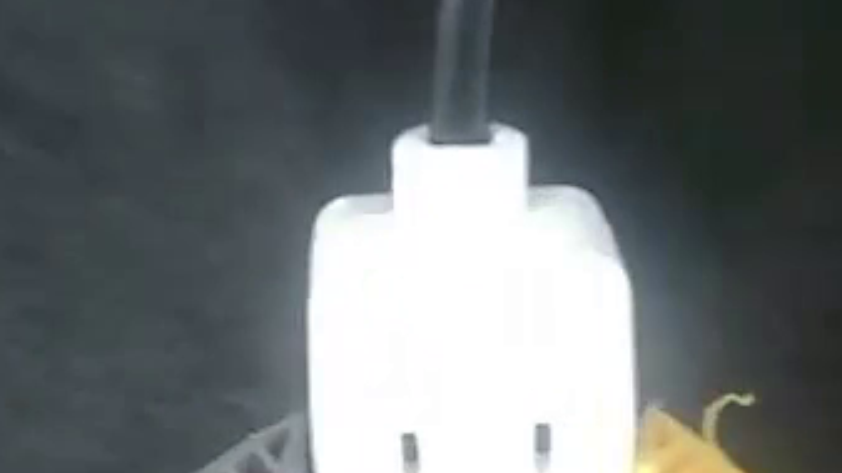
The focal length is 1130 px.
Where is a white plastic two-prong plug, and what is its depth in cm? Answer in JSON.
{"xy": [469, 314], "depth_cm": 11.4}
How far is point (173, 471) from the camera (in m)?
0.16
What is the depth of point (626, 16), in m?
0.13
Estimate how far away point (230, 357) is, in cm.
15.3
